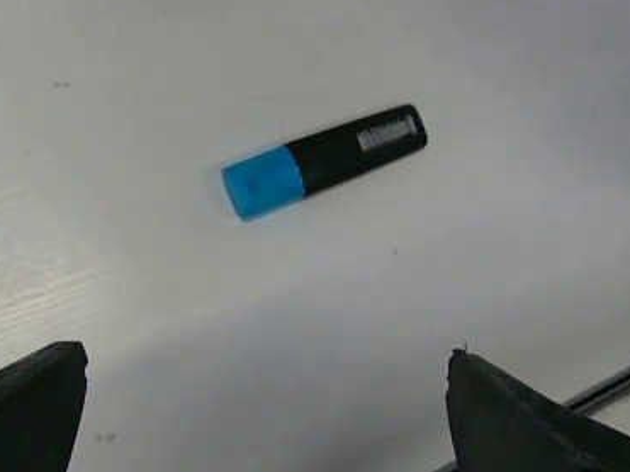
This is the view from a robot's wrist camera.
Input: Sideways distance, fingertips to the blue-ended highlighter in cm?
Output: 1.6 right
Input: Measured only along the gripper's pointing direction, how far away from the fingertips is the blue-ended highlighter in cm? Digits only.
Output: 16.0
